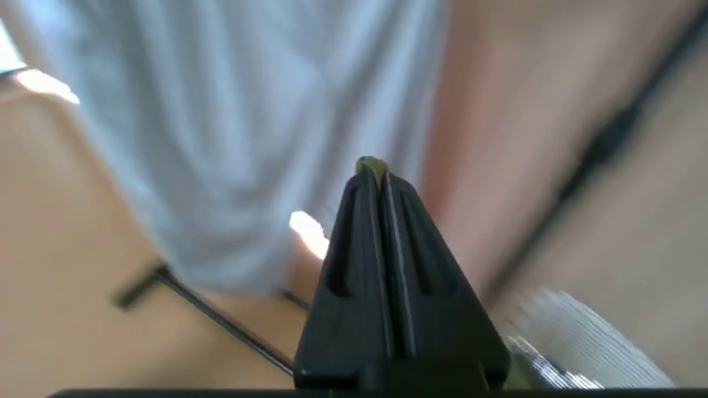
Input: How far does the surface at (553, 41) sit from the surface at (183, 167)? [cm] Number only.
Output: 56
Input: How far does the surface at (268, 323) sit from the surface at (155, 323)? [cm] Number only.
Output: 27
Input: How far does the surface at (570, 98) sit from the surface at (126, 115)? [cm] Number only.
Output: 61
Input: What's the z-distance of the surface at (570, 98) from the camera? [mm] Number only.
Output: 535
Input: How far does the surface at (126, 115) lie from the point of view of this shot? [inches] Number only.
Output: 16
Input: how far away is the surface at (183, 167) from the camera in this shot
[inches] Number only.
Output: 20
